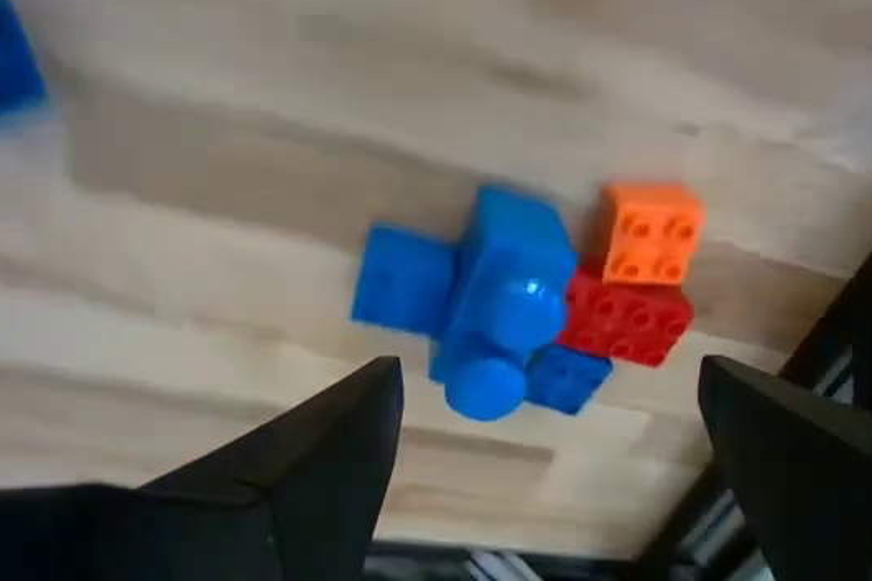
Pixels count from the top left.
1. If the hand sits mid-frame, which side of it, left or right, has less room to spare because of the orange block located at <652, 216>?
Right
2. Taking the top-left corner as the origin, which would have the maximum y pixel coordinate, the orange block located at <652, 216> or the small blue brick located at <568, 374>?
The small blue brick
